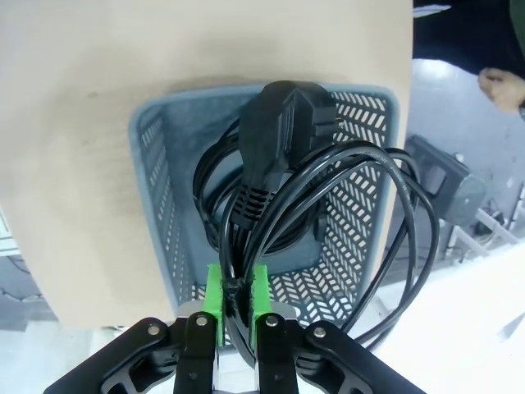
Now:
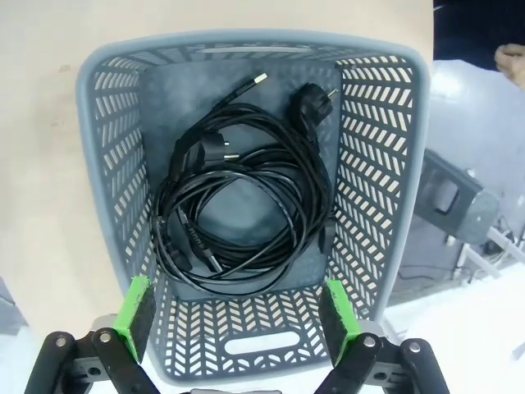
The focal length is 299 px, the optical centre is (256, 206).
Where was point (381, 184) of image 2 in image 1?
[362, 187]
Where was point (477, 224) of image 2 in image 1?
[464, 207]
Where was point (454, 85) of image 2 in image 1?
[442, 71]
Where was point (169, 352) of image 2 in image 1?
hidden
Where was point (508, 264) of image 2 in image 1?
[498, 245]
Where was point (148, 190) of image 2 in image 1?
[172, 194]
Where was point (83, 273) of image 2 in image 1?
[112, 269]
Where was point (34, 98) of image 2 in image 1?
[61, 118]
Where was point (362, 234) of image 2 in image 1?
[348, 225]
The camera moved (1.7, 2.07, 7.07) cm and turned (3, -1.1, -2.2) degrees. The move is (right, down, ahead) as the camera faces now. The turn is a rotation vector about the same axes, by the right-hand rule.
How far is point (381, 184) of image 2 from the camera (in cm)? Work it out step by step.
In image 1: (362, 187)
Lens distortion: too large to triangulate
Depth by eye: about 26.0 cm
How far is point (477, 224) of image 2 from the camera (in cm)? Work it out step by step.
In image 1: (464, 207)
Lens distortion: too large to triangulate
Depth by eye: about 100.0 cm
